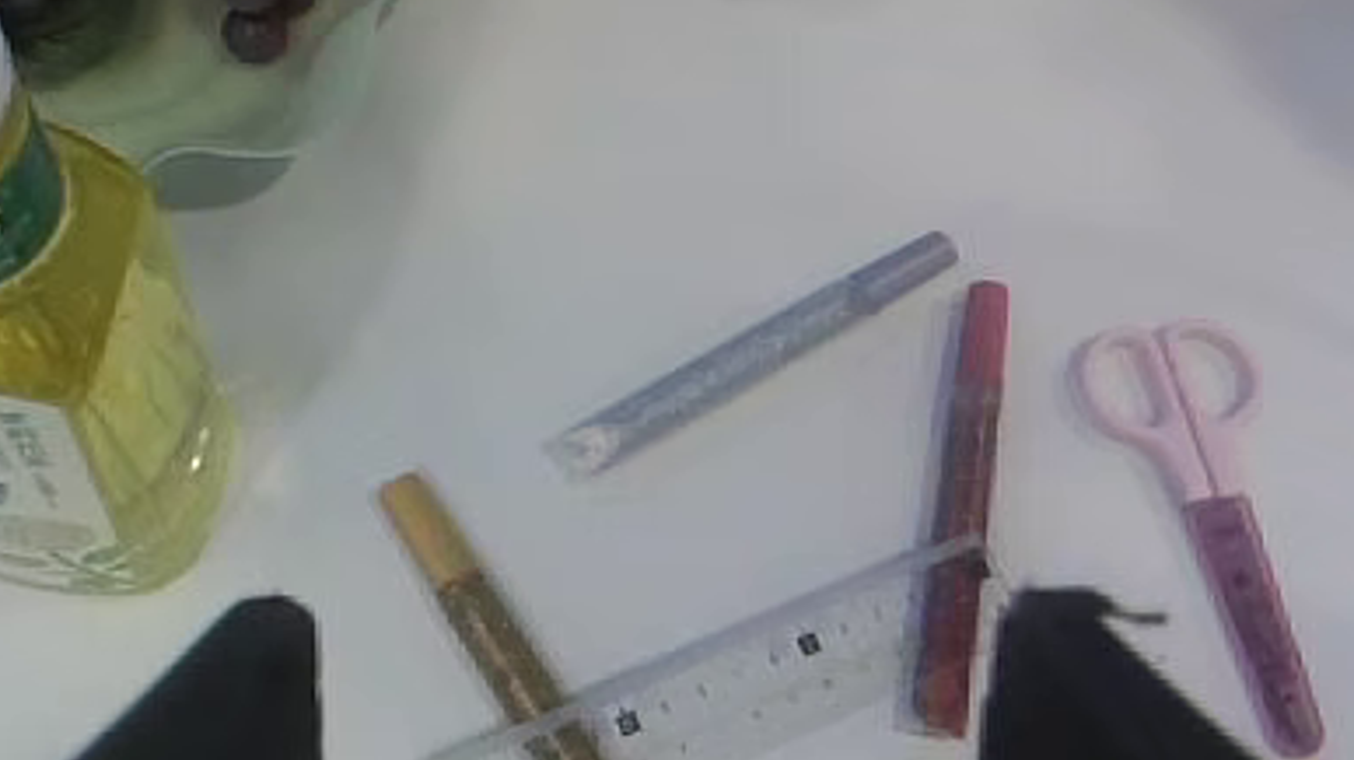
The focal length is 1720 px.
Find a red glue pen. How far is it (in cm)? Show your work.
Pixel: (956, 506)
Endpoints: (932, 732), (990, 280)
Size in pixels = sqrt((990 - 932)^2 + (732 - 280)^2) = 456 px
Real size ≈ 12.8 cm
Distance from the camera = focal length * real size / size in pixels = 1720 * 12.8 / 456 = 48.3 cm
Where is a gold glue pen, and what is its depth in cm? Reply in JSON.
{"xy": [537, 702], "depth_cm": 43.0}
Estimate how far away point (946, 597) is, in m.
0.448
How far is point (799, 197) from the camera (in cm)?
51.1
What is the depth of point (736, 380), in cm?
47.4
